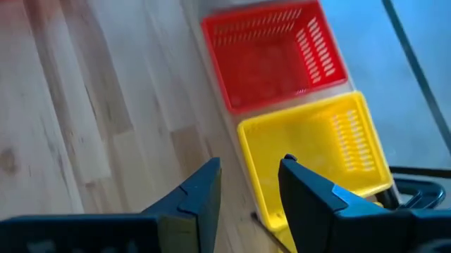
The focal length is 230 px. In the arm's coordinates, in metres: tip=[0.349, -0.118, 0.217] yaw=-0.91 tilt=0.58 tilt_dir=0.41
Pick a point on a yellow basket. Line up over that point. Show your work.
Yellow basket: at (317, 151)
Where the gripper would land: (213, 170)
Offset right in the picture ≈ 0.140 m
Offset up in the picture ≈ 0.025 m
Picture right, in the arm's axes = (cos(yaw), sin(yaw)) = (cos(-0.91), sin(-0.91)) = (0.614, -0.790)
Picture up, in the arm's axes = (-sin(yaw), cos(yaw)) = (0.790, 0.614)
Move = offset right × picture right + offset up × picture up = 0.140 × (0.614, -0.790) + 0.025 × (0.790, 0.614) = (0.106, -0.095) m
New position = tip + move = (0.349, -0.118) + (0.106, -0.095) = (0.455, -0.213) m
Length of the move = √(0.106² + (-0.095)²) = 0.142 m
Lined up before the move (within 0.02 m)? 0.142 ≥ 0.02, so no
